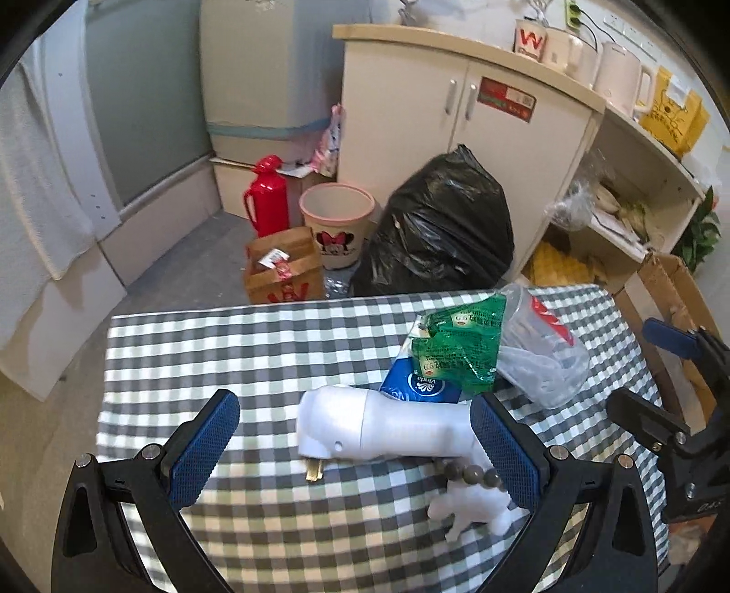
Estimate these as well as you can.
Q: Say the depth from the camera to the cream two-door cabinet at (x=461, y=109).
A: 55.4 centimeters
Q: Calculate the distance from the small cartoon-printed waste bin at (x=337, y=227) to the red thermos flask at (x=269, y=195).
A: 23.9 centimeters
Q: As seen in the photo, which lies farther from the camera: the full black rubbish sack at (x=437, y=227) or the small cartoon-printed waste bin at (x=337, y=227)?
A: The small cartoon-printed waste bin
